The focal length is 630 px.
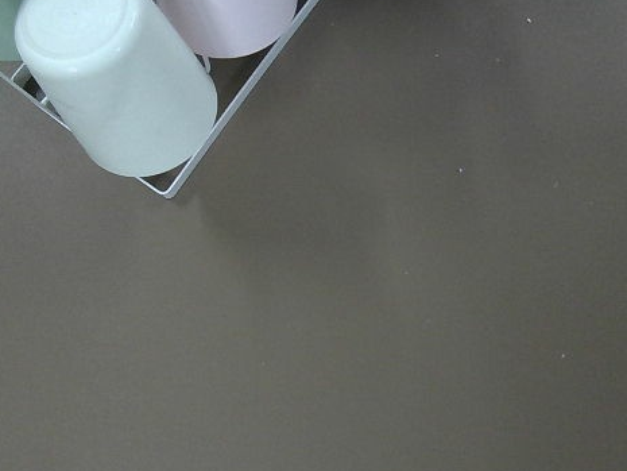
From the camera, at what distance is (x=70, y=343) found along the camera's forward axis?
15.59 inches

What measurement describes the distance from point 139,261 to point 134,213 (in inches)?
1.23

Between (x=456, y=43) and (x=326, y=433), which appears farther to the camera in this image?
(x=456, y=43)

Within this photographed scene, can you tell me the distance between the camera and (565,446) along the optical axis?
38.2 cm

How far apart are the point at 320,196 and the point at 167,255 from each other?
0.346 feet

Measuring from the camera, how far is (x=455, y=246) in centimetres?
39.9

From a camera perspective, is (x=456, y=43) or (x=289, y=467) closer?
(x=289, y=467)

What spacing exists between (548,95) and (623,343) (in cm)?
16.2

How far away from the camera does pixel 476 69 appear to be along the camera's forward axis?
16.26 inches

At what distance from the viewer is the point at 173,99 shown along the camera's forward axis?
0.287 meters

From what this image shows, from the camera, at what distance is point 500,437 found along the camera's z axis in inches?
15.09

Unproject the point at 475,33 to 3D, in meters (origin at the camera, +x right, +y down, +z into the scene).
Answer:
(0.107, -0.134, 0.416)

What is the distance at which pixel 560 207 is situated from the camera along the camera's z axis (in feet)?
1.313

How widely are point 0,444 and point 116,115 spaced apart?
24.3 centimetres

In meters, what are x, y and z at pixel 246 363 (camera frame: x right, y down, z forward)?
(-0.042, 0.080, 0.392)

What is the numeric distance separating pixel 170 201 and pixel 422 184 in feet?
0.537

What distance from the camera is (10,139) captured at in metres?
0.414

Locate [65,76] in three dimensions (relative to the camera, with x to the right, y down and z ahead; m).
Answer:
(-0.100, -0.064, 0.249)

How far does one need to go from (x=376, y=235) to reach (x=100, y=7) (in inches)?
8.56

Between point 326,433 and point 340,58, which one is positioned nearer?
point 326,433

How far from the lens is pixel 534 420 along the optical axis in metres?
0.384
